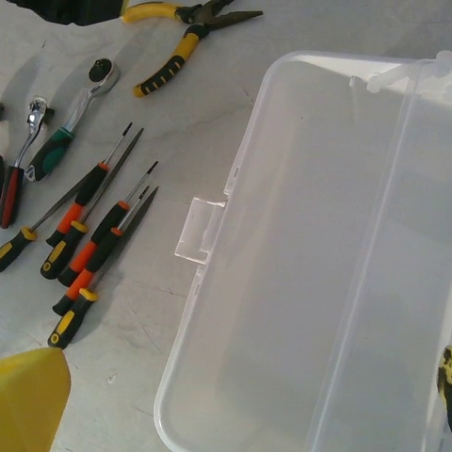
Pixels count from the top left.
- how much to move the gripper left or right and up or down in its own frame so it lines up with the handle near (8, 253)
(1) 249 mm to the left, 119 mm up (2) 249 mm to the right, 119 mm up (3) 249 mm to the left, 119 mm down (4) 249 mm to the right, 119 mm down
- (3) 249 mm to the left, 119 mm down
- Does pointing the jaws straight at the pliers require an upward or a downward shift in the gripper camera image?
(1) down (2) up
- (2) up
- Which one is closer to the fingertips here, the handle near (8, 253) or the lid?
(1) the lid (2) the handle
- (1) the lid
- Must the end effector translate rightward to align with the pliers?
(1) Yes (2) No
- (2) No
